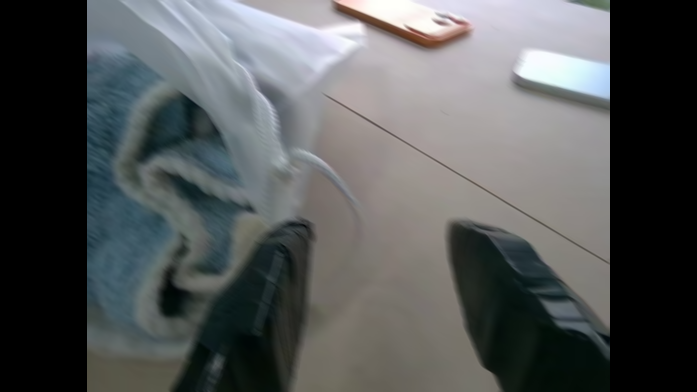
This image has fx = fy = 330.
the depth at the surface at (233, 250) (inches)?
4.6 in.
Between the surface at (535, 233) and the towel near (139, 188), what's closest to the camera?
The towel near (139, 188).
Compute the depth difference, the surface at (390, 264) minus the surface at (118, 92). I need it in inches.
1.4 in.
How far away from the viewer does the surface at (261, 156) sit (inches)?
4.3 in.
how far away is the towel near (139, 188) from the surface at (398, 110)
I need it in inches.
7.4 in.
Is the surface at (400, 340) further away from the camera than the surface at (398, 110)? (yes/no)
No.
